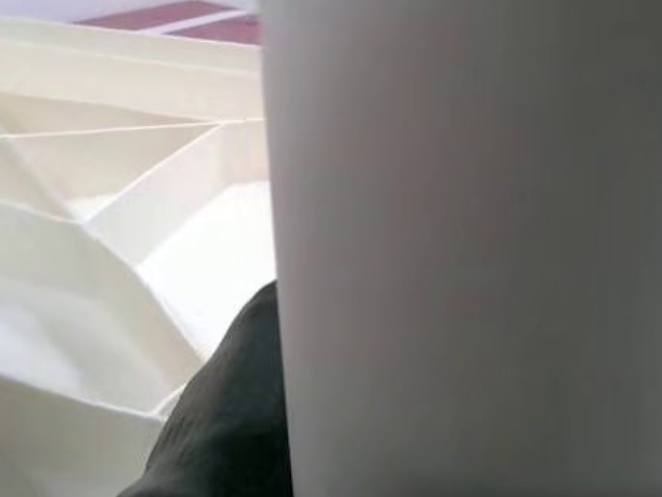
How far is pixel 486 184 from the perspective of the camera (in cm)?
5.0

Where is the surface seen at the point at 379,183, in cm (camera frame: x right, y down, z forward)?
(0.4, -0.6, 5.4)

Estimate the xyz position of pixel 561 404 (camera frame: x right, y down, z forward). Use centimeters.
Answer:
(2.2, 1.5, 5.9)

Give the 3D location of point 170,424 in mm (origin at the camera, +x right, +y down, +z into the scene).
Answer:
(-17, 18, 68)

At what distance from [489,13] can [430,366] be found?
0.109 ft

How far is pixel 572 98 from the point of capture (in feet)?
0.150

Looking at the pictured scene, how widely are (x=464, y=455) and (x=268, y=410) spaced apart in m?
0.021

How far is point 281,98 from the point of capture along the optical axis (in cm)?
5.8

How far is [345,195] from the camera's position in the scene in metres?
0.056

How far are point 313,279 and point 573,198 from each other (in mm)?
26

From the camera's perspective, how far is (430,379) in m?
0.061

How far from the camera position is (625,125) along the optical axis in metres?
0.046

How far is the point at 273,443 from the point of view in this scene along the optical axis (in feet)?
0.224

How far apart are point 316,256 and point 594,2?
0.108ft

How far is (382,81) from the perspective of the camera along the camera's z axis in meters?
0.050

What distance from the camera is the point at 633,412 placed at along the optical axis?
5.8 cm
